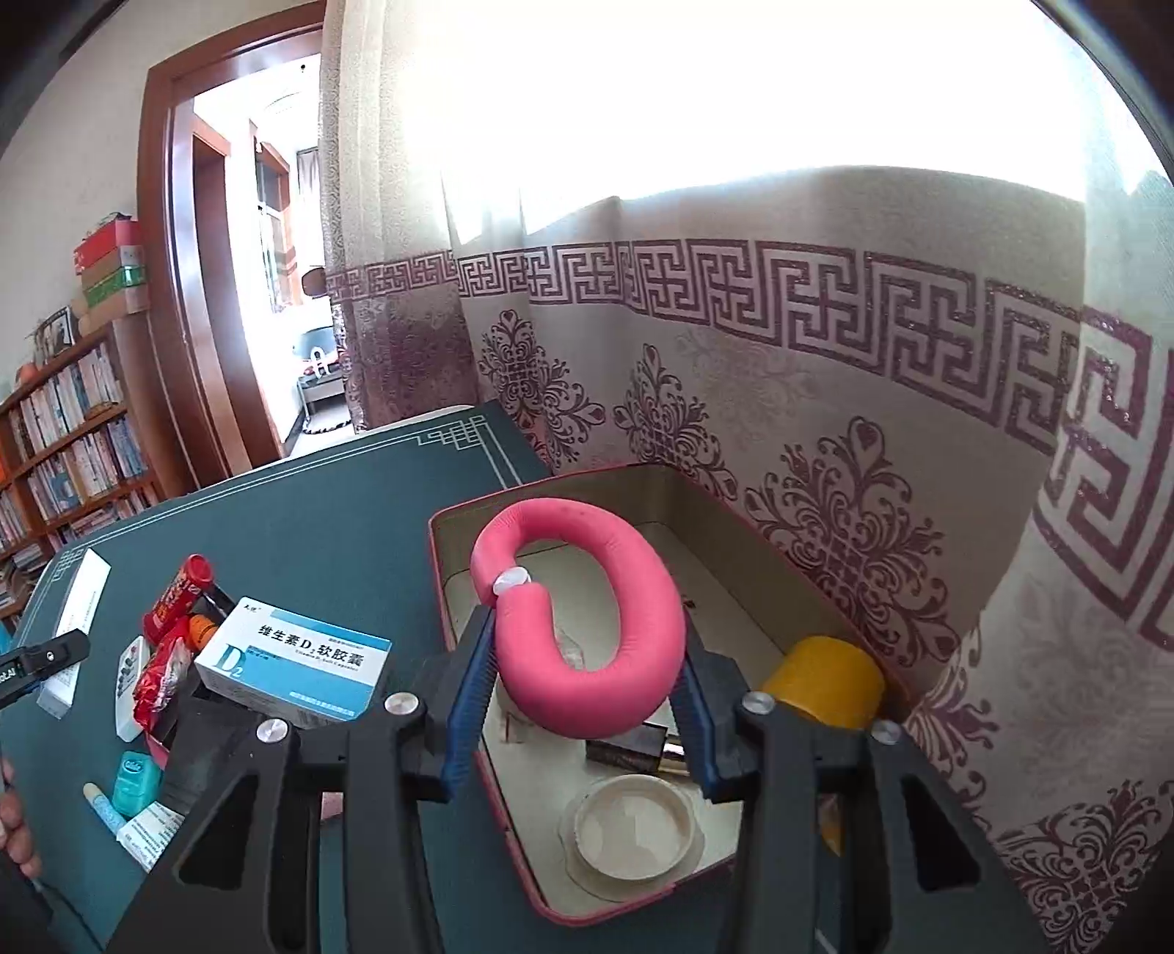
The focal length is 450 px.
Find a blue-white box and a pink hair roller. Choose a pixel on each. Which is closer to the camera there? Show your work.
Blue-white box: at (283, 664), depth ≈ 19.8 cm
Pink hair roller: at (577, 704), depth ≈ 8.3 cm
Depths: 8.3 < 19.8
Answer: pink hair roller
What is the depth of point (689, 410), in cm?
27.6
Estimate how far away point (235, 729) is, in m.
0.165
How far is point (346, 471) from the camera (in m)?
0.452
